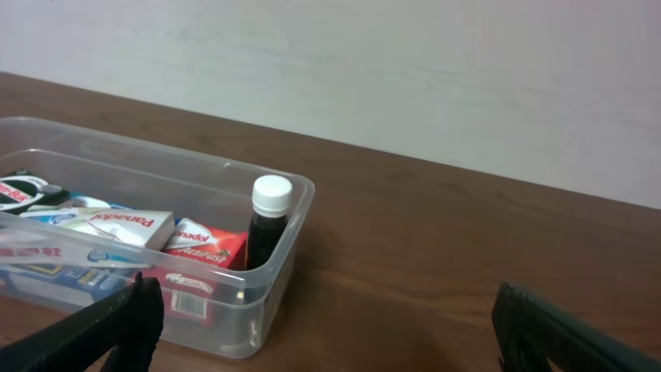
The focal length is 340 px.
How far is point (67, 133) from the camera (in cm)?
33.1
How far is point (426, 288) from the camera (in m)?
0.339
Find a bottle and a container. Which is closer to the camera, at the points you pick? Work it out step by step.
Bottle: pixel (272, 189), depth ≈ 25.0 cm
Container: pixel (143, 175), depth ≈ 34.2 cm
Comparison: 25.0 < 34.2
Closer to the camera: bottle
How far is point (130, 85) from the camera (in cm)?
67.8
